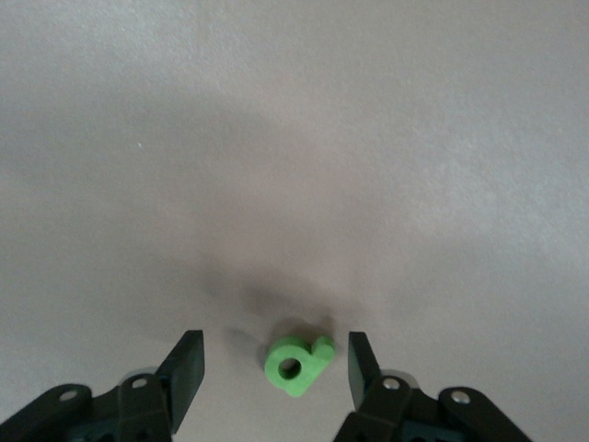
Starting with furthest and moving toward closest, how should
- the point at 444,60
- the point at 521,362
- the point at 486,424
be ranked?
the point at 521,362
the point at 444,60
the point at 486,424

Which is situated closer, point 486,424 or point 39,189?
point 486,424

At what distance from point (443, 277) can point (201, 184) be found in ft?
0.379

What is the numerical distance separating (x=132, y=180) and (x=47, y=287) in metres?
0.069

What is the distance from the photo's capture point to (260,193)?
15.6 cm

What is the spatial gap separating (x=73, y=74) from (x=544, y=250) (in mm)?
217

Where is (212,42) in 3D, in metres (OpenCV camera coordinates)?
(-0.035, -0.074, 0.145)

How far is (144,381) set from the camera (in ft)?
0.368

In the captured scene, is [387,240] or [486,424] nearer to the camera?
[486,424]

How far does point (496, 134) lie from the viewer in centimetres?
14.7

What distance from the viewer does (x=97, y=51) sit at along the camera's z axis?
148 millimetres

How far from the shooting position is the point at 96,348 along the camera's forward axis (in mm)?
175

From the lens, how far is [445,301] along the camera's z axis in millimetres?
162

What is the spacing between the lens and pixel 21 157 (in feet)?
0.518

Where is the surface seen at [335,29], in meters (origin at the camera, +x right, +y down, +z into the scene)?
(0.015, -0.078, 0.142)

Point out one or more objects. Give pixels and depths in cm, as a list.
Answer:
- green letter [298,364]: 16.7 cm

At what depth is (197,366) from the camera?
149 millimetres

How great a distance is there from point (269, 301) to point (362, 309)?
0.043 m
